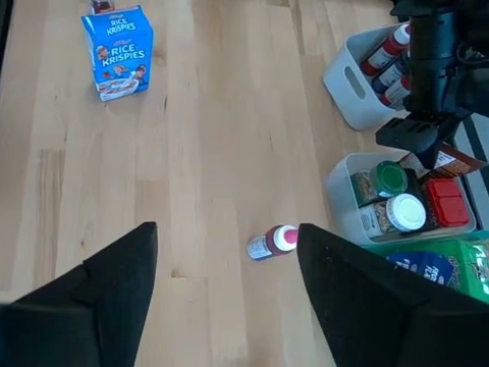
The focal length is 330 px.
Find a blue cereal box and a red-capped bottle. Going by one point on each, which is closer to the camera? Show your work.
Blue cereal box: pixel (118, 30), depth ≈ 37.7 cm
Red-capped bottle: pixel (395, 44), depth ≈ 52.8 cm
Comparison: 37.7 < 52.8
Answer: blue cereal box
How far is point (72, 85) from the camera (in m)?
0.483
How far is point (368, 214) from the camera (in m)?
0.432
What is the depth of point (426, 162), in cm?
43.5
